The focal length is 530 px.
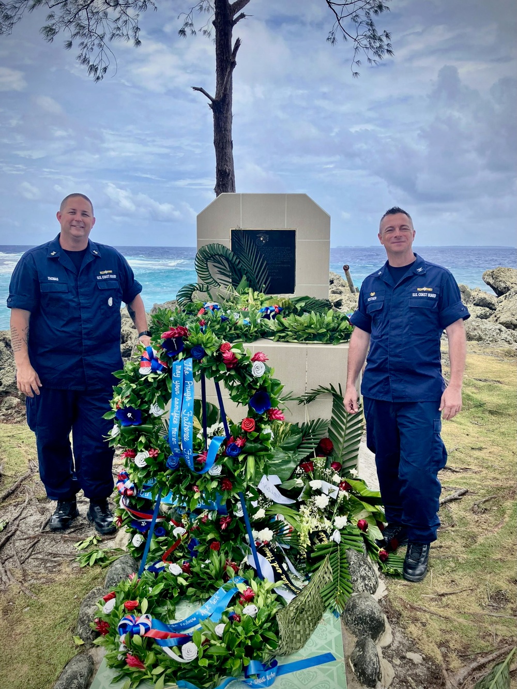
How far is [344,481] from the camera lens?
3.20m

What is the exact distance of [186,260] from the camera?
113 ft

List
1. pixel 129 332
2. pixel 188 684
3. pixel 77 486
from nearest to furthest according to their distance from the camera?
pixel 188 684 → pixel 77 486 → pixel 129 332

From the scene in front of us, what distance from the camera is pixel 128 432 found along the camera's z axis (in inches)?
95.3

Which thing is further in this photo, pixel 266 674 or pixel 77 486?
pixel 77 486

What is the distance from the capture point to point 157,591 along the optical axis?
2.39 m

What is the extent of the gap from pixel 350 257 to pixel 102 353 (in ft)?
122

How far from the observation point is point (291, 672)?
6.93 ft

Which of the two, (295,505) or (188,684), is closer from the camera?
(188,684)

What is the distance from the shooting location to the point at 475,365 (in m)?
7.85

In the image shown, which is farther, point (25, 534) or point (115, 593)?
point (25, 534)

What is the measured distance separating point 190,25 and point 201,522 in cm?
835

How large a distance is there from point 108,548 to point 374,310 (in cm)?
208

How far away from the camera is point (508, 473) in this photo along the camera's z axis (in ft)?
14.3

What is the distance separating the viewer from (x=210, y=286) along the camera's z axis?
549 cm

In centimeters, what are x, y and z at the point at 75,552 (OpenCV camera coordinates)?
(-108, 123, 315)

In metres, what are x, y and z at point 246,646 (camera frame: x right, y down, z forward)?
(-0.05, 1.20, 2.12)

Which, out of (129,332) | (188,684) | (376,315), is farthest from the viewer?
(129,332)

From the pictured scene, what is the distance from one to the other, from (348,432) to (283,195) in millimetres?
2784

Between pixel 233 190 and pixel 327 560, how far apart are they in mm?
6506

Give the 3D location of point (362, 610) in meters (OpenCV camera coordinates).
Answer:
(0.46, 1.19, 2.38)

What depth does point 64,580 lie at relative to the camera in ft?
9.43

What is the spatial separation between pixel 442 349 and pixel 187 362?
7307 millimetres
